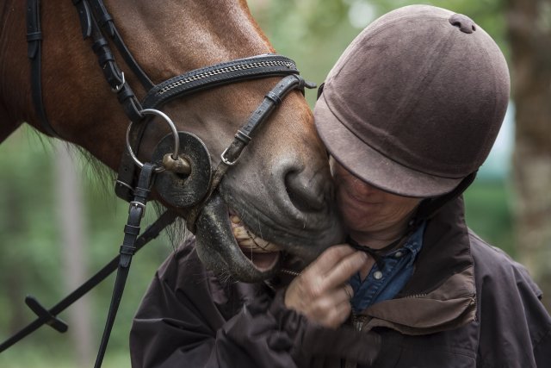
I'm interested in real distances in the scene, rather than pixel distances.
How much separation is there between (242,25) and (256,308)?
950 mm

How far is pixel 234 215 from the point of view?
176 inches

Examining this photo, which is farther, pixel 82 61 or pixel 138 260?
pixel 138 260

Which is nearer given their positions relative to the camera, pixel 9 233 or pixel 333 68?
pixel 333 68

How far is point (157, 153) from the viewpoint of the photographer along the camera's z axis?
4621mm

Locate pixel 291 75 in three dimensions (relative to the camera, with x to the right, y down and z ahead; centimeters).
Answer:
(5, -34, 474)

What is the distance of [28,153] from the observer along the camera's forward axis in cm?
4234

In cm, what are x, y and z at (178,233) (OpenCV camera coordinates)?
(-33, 17, 520)

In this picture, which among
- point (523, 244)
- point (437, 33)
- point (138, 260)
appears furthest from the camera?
point (138, 260)

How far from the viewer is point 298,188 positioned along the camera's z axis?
433 cm

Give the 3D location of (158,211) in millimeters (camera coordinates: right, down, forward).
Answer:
(-410, 97, 5336)

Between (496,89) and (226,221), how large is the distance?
2.86 feet

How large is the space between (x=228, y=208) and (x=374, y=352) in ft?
2.02

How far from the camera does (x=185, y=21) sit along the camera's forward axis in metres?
4.68

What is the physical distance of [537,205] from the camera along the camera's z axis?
13.0 m

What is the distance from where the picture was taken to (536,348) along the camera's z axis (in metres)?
4.77

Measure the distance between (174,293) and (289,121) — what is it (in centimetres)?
71

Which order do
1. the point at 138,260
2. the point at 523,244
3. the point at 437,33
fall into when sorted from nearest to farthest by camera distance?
the point at 437,33 < the point at 523,244 < the point at 138,260

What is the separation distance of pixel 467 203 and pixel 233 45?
24988mm

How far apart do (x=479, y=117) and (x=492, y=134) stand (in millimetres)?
169

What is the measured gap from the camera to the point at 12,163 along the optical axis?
43.2 m

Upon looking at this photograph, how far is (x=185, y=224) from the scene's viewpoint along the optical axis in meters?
4.98
